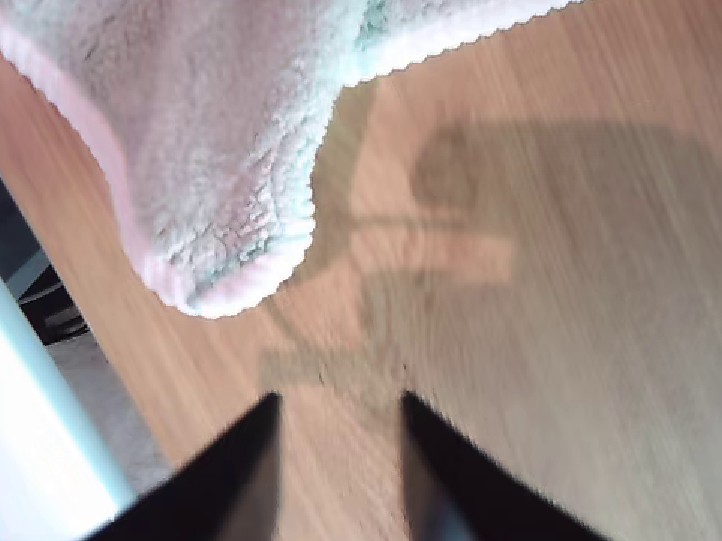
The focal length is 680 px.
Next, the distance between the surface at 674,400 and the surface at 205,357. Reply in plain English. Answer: Close to 18.1 centimetres.
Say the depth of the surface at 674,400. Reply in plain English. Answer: The depth is 27.0 centimetres.
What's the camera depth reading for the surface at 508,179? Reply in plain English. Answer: The depth is 24.0 centimetres.
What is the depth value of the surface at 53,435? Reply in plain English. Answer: Maybe 25.5 centimetres.
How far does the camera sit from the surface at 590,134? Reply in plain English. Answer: Close to 23.7 centimetres.
